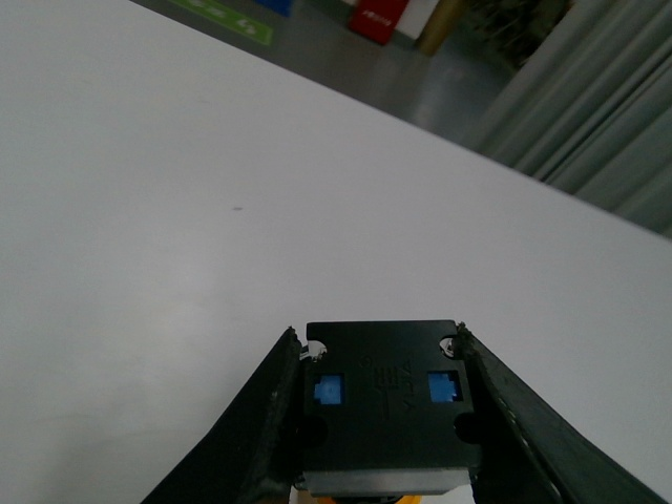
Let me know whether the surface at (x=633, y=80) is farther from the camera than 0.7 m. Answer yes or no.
yes
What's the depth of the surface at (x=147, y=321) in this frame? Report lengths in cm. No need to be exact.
18 cm
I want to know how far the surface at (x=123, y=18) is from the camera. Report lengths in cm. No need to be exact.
36 cm
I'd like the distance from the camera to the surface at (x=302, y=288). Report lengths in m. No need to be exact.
0.23 m
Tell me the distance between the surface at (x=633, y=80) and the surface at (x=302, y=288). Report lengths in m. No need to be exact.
1.26 m
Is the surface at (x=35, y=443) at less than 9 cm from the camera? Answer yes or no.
no
